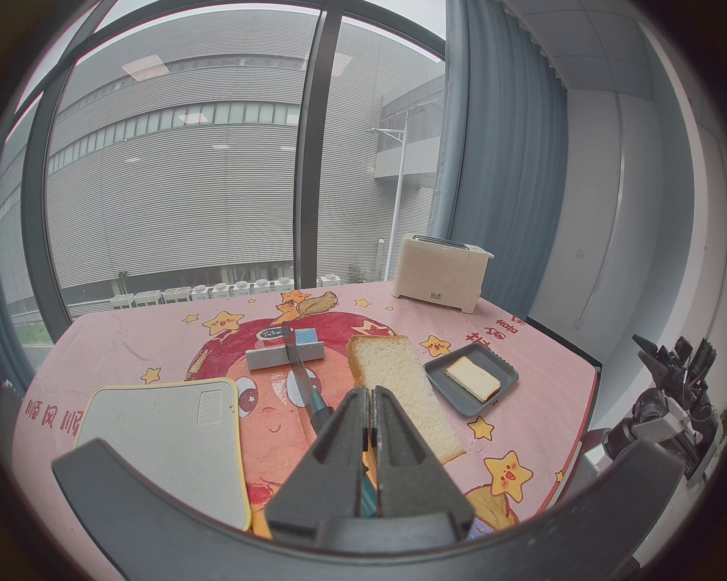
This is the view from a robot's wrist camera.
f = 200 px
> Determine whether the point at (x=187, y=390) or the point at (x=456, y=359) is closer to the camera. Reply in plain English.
That would be the point at (x=187, y=390).
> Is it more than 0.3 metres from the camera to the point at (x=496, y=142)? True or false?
True
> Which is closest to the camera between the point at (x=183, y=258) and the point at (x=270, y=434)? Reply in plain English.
The point at (x=270, y=434), it seems.
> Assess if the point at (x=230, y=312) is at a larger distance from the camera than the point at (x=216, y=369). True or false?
True
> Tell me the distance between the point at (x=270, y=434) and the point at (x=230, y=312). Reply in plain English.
Roughly 0.298 metres.
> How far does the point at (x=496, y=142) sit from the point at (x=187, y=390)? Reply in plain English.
I get 1.232 metres.
